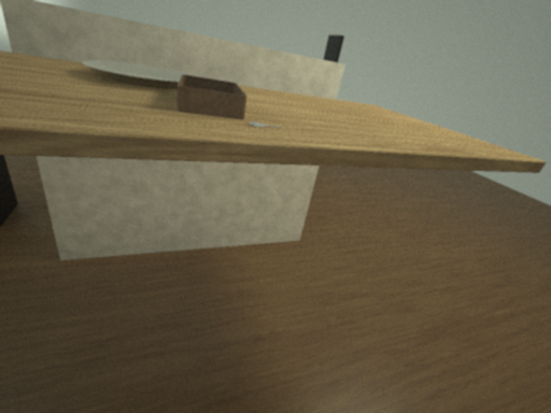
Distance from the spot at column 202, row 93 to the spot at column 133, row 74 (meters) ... 0.383
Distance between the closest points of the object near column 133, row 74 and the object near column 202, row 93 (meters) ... 0.008
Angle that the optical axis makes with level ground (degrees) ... 28
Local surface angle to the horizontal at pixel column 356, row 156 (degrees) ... 89
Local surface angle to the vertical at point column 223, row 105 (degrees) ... 0
